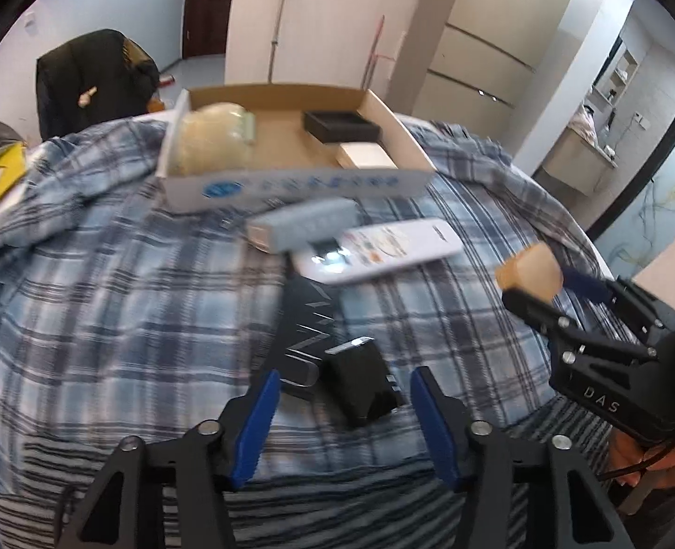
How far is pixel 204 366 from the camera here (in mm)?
144

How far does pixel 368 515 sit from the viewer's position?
0.09 meters

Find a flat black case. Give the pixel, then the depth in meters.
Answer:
(306,336), 0.152 meters

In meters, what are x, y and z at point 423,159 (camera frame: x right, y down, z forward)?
(0.084, -0.116, 0.261)

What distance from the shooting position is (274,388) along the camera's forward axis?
10.7cm

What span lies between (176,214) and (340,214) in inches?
5.27

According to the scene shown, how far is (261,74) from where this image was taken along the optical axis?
1.27 m

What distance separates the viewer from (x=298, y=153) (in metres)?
0.28

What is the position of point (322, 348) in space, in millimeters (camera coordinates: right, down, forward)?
(-8, 40, 150)

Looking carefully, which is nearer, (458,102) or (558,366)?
(558,366)

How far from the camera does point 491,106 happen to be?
107.2 centimetres

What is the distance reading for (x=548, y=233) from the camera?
0.954 feet

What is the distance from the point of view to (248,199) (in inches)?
8.50

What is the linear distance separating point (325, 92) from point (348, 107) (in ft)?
0.13

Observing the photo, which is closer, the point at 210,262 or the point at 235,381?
the point at 235,381

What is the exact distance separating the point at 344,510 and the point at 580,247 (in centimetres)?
37.2

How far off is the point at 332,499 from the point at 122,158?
0.33 meters

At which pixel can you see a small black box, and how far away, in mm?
(361, 383), 133 mm

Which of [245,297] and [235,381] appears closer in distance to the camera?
[235,381]
